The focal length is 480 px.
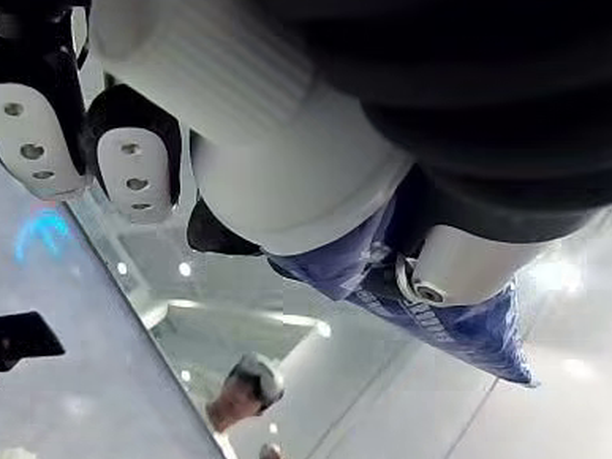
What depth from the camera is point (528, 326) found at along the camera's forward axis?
1.047 meters

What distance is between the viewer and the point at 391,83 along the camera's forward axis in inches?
2.30

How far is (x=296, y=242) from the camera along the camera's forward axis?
3.72 inches

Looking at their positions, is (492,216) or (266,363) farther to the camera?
(266,363)

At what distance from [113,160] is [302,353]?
1.929ft

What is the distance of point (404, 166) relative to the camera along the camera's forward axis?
0.082m

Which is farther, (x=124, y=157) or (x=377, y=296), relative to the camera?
(x=377, y=296)

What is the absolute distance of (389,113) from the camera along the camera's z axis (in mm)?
64

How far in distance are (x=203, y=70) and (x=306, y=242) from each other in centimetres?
4.1

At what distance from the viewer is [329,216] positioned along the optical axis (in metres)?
0.089

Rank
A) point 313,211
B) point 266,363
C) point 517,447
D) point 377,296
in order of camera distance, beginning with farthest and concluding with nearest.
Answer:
point 517,447, point 266,363, point 377,296, point 313,211

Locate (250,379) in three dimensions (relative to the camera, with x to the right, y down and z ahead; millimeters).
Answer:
(-69, 184, 586)

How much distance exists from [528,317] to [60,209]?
0.941 metres

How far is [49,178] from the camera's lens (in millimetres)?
111

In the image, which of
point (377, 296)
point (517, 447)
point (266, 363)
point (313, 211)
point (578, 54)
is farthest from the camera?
point (517, 447)

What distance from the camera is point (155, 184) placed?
4.28 inches

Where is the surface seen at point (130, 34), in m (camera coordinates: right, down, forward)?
(-0.022, -0.025, 0.058)

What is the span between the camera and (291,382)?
63.7 cm

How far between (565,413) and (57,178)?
4.107 feet

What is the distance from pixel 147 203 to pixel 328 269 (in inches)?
1.87

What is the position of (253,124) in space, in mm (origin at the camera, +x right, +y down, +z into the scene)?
(-8, -16, 72)

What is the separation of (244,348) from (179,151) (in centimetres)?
51.1

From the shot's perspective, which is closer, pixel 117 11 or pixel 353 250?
pixel 117 11
